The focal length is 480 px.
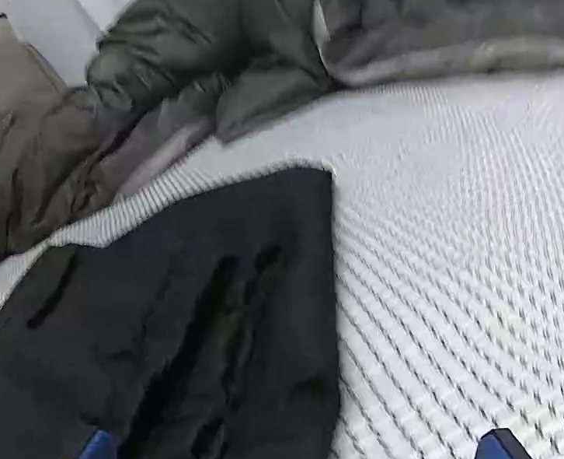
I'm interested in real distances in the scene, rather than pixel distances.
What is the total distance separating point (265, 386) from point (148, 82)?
735mm

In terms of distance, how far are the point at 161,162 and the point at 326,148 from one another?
0.327m

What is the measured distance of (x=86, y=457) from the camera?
0.094m

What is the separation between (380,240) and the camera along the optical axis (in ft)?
1.010

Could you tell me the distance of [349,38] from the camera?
75.0cm

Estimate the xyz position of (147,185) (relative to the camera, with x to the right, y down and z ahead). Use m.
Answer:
(-0.196, -0.067, 0.680)

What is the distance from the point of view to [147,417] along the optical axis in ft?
0.689

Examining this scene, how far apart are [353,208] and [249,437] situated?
209 millimetres

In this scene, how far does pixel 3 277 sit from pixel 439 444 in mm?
657

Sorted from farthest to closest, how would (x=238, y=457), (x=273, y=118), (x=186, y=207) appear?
(x=273, y=118), (x=186, y=207), (x=238, y=457)

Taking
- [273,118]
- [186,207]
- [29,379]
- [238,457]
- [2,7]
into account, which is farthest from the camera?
[2,7]

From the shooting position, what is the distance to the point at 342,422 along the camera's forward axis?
0.636 feet

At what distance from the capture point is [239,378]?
222 mm

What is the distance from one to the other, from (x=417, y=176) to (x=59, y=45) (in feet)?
6.731

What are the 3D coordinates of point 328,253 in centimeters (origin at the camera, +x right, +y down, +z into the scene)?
(2.8, 1.4, 29.1)

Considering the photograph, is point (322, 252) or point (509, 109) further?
point (509, 109)

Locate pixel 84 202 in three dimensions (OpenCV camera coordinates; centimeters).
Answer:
(-32.1, -5.1, 73.4)

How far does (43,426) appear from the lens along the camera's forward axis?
0.767 feet

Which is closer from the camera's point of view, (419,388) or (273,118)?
(419,388)

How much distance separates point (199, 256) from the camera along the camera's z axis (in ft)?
0.968

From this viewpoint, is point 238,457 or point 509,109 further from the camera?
point 509,109

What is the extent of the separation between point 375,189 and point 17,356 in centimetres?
29.8

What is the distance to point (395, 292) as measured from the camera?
256 millimetres
